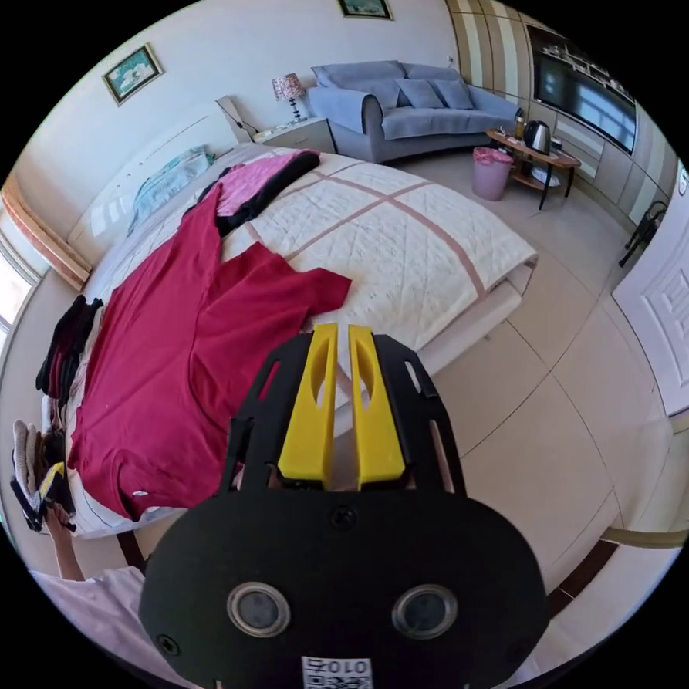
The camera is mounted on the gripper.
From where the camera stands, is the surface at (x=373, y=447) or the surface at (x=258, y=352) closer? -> surface at (x=373, y=447)
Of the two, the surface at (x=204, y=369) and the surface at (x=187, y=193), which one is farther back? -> surface at (x=187, y=193)
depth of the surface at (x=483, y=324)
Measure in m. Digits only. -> 0.311
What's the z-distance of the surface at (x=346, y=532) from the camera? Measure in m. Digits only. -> 0.039
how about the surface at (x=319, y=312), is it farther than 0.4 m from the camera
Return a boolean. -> False
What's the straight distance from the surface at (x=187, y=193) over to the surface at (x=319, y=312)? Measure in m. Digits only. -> 1.291
